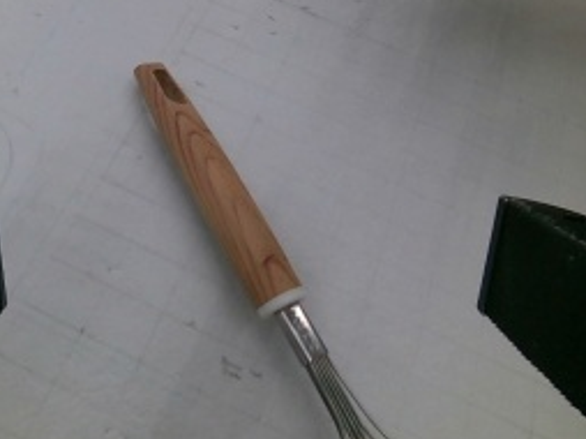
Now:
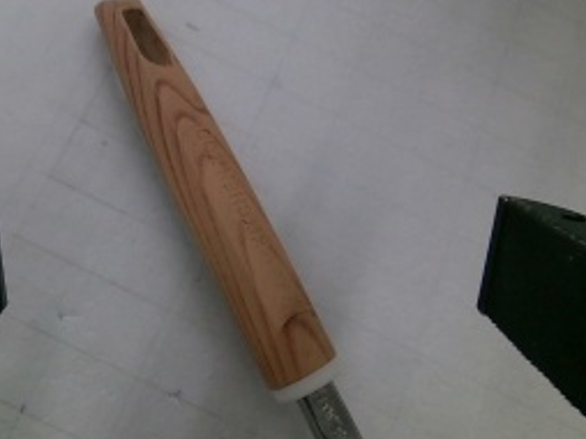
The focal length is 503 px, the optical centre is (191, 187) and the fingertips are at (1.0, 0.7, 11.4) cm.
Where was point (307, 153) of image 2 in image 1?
[282, 165]
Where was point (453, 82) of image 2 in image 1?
[386, 120]
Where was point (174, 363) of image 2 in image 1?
[189, 304]
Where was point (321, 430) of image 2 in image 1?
[292, 333]
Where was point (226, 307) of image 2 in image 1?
[226, 265]
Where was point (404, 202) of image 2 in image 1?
[353, 198]
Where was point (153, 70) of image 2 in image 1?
[174, 106]
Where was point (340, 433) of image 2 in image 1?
[305, 333]
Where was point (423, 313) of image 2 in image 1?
[370, 274]
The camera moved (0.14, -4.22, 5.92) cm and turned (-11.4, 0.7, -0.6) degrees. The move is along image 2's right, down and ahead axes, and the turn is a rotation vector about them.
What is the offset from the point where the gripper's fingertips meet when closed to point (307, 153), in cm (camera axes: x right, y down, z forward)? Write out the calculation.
Match in image 1: (282, 165)
Lens distortion: small
With the camera's turn undone = (282, 165) rotated by (11.4, -0.7, 0.6) degrees = (279, 64)
Parallax in y = 64 - 153 = -89 px
Pixels from centre = 64 - 187 = -123 px
Depth = (focal length * move down - pixels from centre * move ahead) / parallax = (503 * (-4.22) - (-123) * 5.92) / (-89) = (-2122.66 - (-728.16)) / (-89) = -1394.5 / (-89) = 15.7 cm
Right of the camera = (x - centre x) * depth / focal length = (307 - 191) * 15.7 / 503 = 3.6 cm
Down from the camera = (y - centre y) * depth / focal length = (153 - 187) * 15.7 / 503 = -1.1 cm
From the fingertips = (right, down, depth) - fingertips = (3.6, -1.1, 15.7) - (1.0, 0.7, 11.4) = (2.6, -1.8, 4.3) cm
Between the fingers? no
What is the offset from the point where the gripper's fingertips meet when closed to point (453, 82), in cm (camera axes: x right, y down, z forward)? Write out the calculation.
Match in image 1: (386, 120)
Lens distortion: small
With the camera's turn undone = (386, 120) rotated by (11.4, -0.7, 0.6) degrees = (389, 17)
Parallax in y = 17 - 82 = -65 px
Pixels from centre = 17 - 187 = -170 px
Depth = (focal length * move down - pixels from centre * move ahead) / parallax = (503 * (-4.22) - (-170) * 5.92) / (-65) = (-2122.66 - (-1006.4)) / (-65) = -1116.26 / (-65) = 17.2 cm
Right of the camera = (x - centre x) * depth / focal length = (453 - 191) * 17.2 / 503 = 9.0 cm
Down from the camera = (y - centre y) * depth / focal length = (82 - 187) * 17.2 / 503 = -3.6 cm
From the fingertips = (right, down, depth) - fingertips = (9.0, -3.6, 17.2) - (1.0, 0.7, 11.4) = (8.0, -4.3, 5.8) cm
Between the fingers? no
